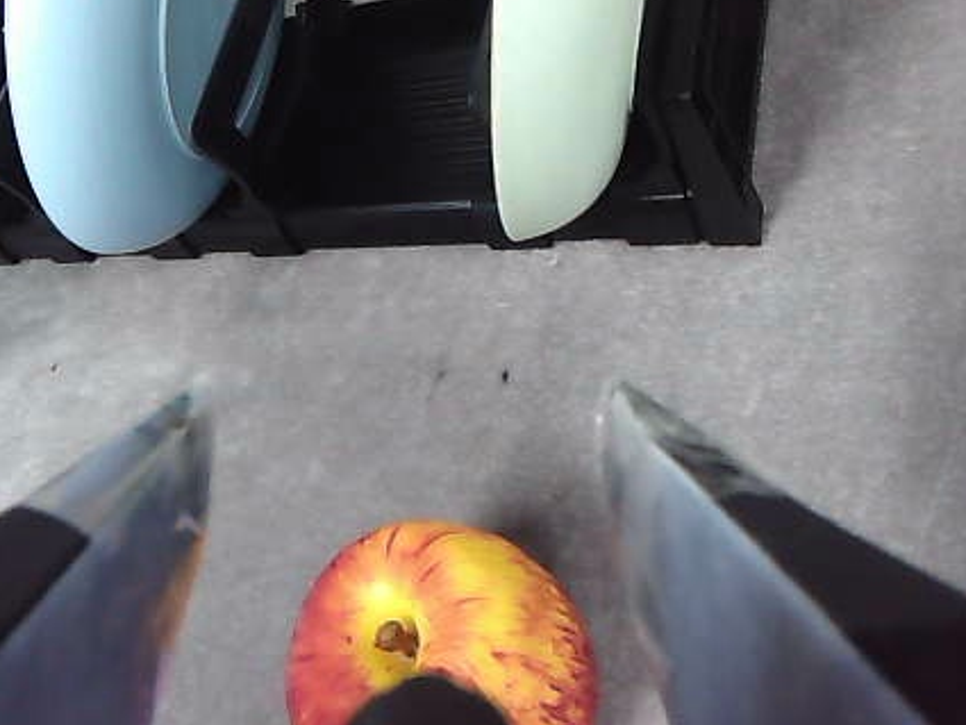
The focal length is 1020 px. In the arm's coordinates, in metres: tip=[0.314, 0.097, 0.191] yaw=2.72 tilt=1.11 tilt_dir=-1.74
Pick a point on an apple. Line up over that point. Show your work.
Apple: at (421, 598)
Where the gripper would land: (718, 723)
Error right in the picture ≈ -0.052 m
Error up in the picture ≈ 0.019 m
Picture right, in the arm's axes = (cos(yaw), sin(yaw)) = (cos(2.72), sin(2.72)) = (-0.912, 0.409)
Picture up, in the arm's axes = (-sin(yaw), cos(yaw)) = (-0.409, -0.912)
Move = error right × picture right + error up × picture up = -0.052 × (-0.912, 0.409) + 0.019 × (-0.409, -0.912) = (0.040, -0.039) m
Goal = tip + move = (0.314, 0.097) + (0.040, -0.039) = (0.354, 0.058) m
Distance to move = √(0.040² + (-0.039)²) = 0.056 m
Lined up before moving (within 0.02 m)? 0.056 ≥ 0.02, so no
